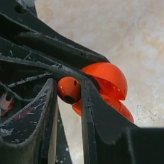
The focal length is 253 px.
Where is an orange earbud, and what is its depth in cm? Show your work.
Pixel: (68, 87)
Endpoints: (69, 76), (69, 103)
Size in pixels = 103 − 76 = 27 px
True size ≈ 1.5 cm
Depth = focal length × true size / size in pixels = 253 × 1.5 / 27 = 14.1 cm
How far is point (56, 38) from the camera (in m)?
0.188
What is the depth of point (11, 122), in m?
0.085
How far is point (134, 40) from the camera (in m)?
0.440
